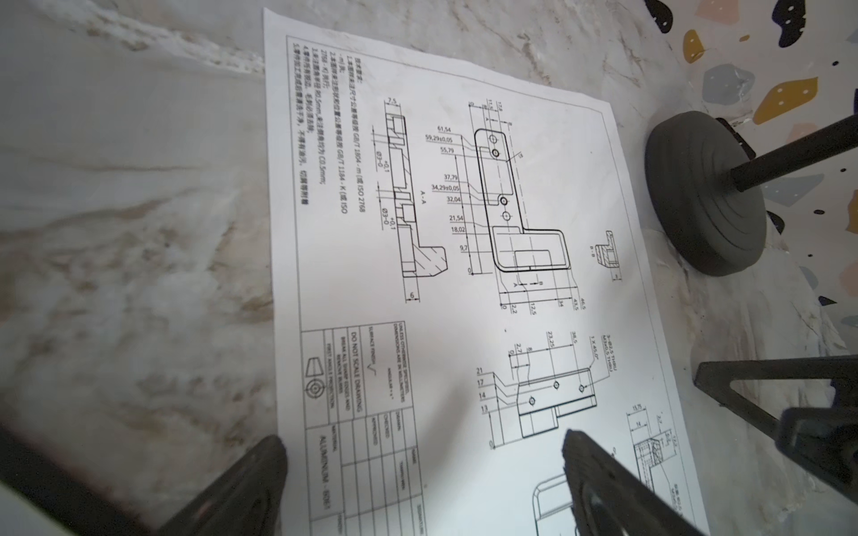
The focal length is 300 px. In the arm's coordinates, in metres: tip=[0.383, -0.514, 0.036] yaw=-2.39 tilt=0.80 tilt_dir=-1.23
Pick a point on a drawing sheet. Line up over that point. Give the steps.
Drawing sheet: at (469, 333)
Going straight down, the gripper lands at: (401, 442)
Gap right in the image ≈ 0.030 m
Gap up in the image ≈ 0.038 m
Image right, in the arm's axes = (cos(yaw), sin(yaw)) = (cos(-2.39), sin(-2.39)) = (-0.731, -0.683)
Image up, in the arm's axes = (-sin(yaw), cos(yaw)) = (0.683, -0.731)
Move = gap right · image right + gap up · image up = 0.030 · (-0.731, -0.683) + 0.038 · (0.683, -0.731) = (0.004, -0.048) m
Goal = tip + move = (0.383, -0.514) + (0.004, -0.048) = (0.387, -0.562) m
Length of the move = √(0.004² + (-0.048)²) = 0.048 m
Lined up before the move (within 0.02 m)? 0.048 ≥ 0.02, so no
